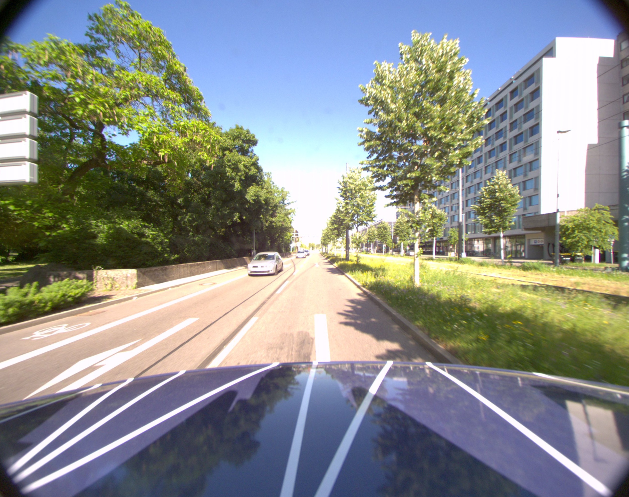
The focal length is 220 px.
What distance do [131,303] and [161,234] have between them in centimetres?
718

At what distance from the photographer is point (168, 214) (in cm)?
1828

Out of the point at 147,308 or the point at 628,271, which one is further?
the point at 147,308

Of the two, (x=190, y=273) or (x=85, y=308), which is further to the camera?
(x=190, y=273)

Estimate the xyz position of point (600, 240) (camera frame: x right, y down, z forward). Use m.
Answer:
(30.46, -1.09, 23.66)

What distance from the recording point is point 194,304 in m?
7.22

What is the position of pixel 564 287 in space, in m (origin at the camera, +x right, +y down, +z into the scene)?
(9.44, 1.37, 8.40)

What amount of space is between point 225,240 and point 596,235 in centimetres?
3889

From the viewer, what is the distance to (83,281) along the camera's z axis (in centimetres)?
827

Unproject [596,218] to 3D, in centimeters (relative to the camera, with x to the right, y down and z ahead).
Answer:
(2903, -339, 2284)

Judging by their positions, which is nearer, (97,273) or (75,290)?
(75,290)

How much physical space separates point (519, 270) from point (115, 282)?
826 inches

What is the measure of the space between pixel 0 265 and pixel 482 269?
4417 centimetres

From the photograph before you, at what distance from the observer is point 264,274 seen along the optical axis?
512 inches

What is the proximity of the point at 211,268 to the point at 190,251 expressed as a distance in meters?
1.91

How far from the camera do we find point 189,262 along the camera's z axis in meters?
15.7

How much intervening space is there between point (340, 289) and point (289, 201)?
3561 centimetres

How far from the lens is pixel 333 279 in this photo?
38.5ft

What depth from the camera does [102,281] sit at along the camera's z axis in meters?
8.48

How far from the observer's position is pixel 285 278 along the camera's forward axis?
1291cm

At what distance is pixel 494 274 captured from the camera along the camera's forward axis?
41.4 feet

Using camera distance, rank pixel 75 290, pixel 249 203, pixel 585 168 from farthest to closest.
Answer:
pixel 585 168
pixel 249 203
pixel 75 290

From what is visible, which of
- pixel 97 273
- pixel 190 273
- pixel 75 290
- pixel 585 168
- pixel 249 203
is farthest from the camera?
pixel 585 168
